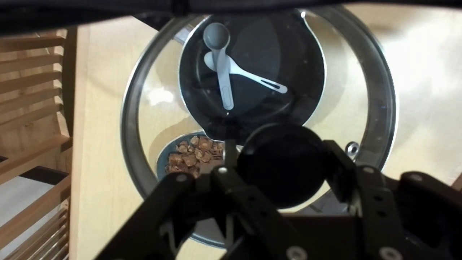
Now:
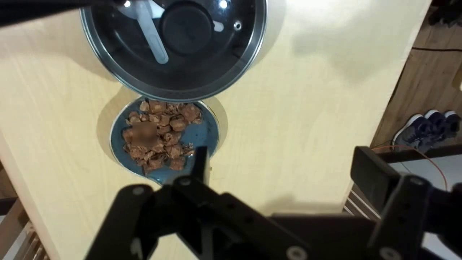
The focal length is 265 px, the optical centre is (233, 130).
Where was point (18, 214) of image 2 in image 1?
[62, 189]
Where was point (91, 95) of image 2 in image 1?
[158, 117]
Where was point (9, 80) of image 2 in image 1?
[106, 88]
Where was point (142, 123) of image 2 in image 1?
[187, 153]
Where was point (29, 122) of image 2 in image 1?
[105, 123]
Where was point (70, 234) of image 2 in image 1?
[94, 224]
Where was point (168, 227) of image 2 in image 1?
on the gripper
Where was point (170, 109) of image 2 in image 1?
[214, 149]
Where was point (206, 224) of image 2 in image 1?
on the gripper
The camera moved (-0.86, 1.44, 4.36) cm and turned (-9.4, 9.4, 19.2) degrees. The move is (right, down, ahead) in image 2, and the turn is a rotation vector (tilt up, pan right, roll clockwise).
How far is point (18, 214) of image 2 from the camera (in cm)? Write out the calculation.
In image 1: (62, 189)
Lens distortion: small
With the camera's turn undone = (62, 189) rotated by (9.4, -9.4, -19.2) degrees = (28, 214)
Disparity in x = 28 − 18 = 10 px
Pixels from centre = 28 − 233 = -205 px
Depth = (focal length × move right − pixels from centre × move ahead) ÷ disparity = (265 × (-0.86) − (-205) × 4.36) ÷ 10 = (-227.9 − (-893.8)) ÷ 10 = 665.9 ÷ 10 = 66.6 cm
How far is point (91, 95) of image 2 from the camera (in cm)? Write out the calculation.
In image 1: (158, 117)
Lens distortion: small
With the camera's turn undone = (158, 117) rotated by (9.4, -9.4, -19.2) degrees = (100, 107)
Disparity in y = 107 − 95 = 12 px
Pixels from centre = 107 − 130 = -23 px
Depth = (focal length × move down − pixels from centre × move ahead) ÷ disparity = (265 × 1.44 − (-23) × 4.36) ÷ 12 = (381.6 − (-100.28)) ÷ 12 = 481.88 ÷ 12 = 40.2 cm
